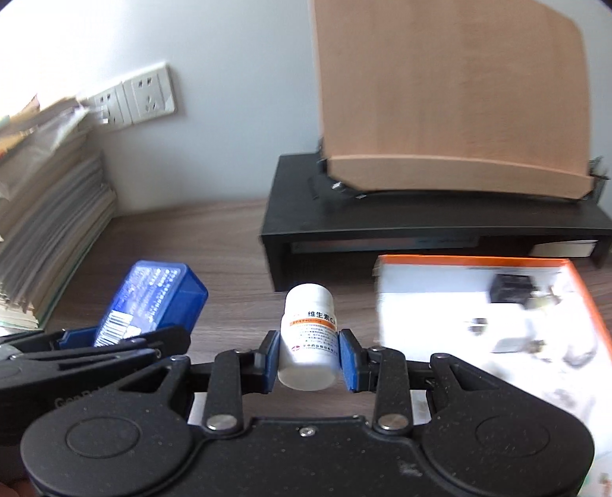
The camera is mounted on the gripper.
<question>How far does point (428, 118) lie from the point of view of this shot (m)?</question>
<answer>0.269</answer>
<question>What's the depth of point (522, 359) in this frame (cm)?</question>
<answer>20.5</answer>
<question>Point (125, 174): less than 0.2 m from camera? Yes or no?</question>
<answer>No.</answer>
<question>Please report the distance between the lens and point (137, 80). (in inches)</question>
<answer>13.6</answer>
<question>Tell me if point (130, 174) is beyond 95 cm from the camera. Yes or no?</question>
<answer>No.</answer>
